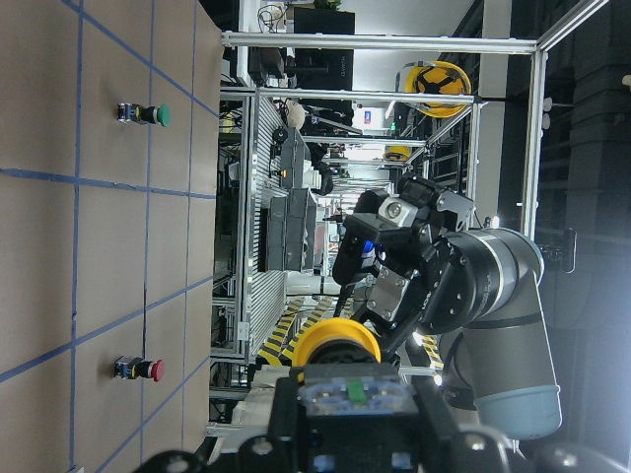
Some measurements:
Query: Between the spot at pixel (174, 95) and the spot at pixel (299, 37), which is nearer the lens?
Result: the spot at pixel (174, 95)
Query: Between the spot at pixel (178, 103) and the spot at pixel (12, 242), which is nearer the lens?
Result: the spot at pixel (12, 242)
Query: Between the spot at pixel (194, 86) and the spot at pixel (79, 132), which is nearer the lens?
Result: the spot at pixel (79, 132)
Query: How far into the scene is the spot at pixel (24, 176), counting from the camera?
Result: roughly 55.2 centimetres
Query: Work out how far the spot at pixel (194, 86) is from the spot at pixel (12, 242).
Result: roughly 68.6 centimetres
